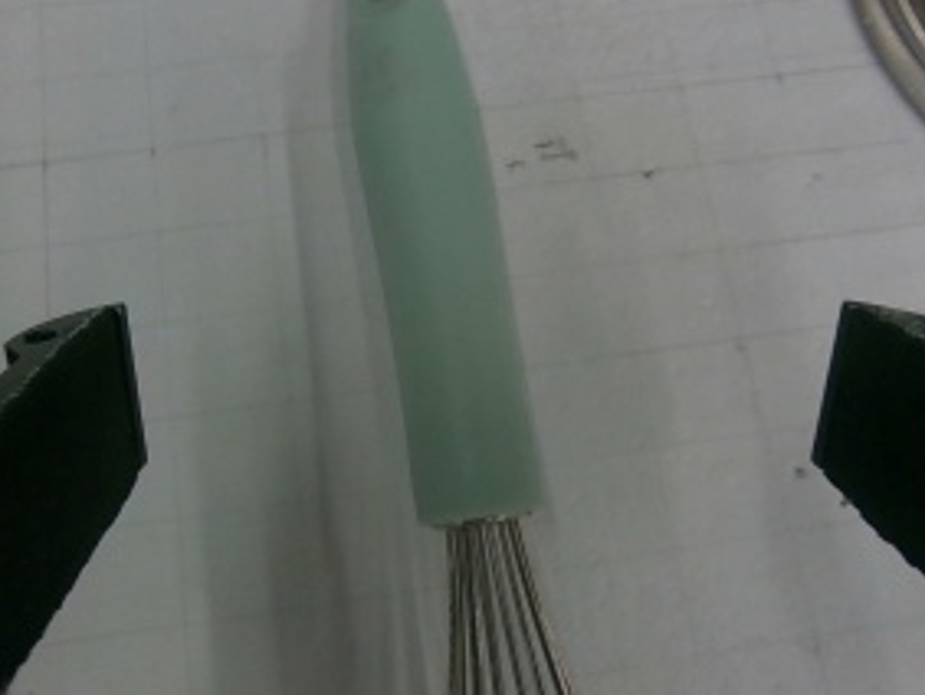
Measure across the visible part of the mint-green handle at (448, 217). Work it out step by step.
Actual span: about 2.3 cm
Edges: (372, 230), (492, 210)
Span in pixels = sqrt((492 - 372)^2 + (230 - 210)^2) = 122 px
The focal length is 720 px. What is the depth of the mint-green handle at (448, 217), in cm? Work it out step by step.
Distance = focal length * actual span / span in pixels = 720 * 2.3 / 122 = 13.6 cm
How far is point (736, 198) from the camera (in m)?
0.157
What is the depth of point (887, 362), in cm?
8.2
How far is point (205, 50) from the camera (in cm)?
16.2
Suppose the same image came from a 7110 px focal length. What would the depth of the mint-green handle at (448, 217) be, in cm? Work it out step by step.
Distance = focal length * actual span / span in pixels = 7110 * 2.3 / 122 = 134.0 cm
